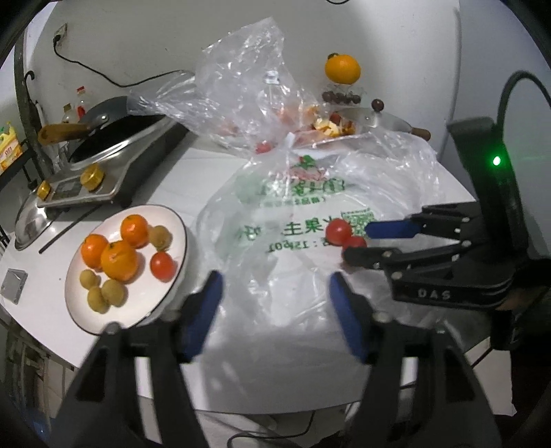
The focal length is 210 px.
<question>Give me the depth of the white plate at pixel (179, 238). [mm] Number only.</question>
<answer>210</answer>
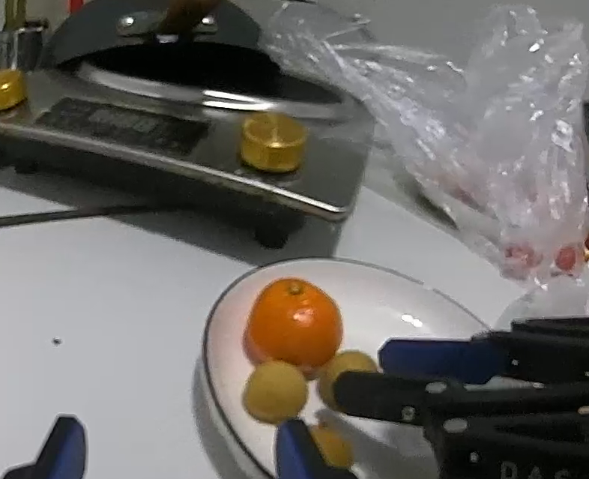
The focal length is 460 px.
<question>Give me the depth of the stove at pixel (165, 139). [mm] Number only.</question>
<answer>284</answer>
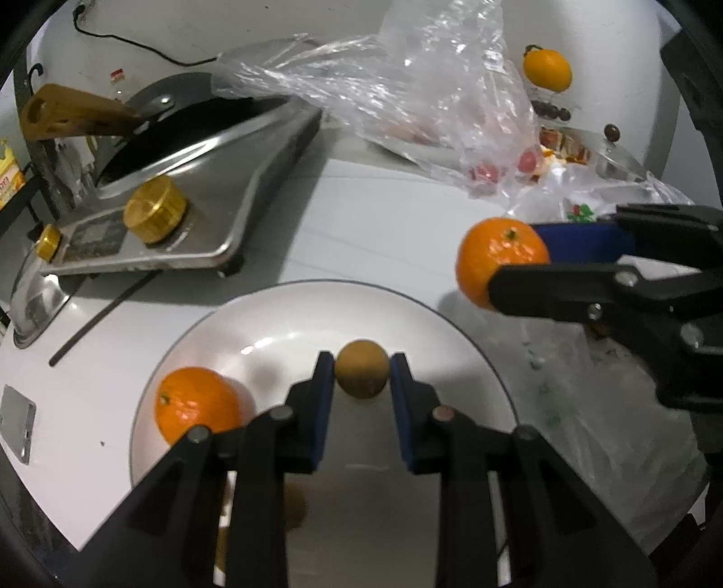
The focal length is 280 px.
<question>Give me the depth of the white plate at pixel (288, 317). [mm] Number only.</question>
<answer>144</answer>
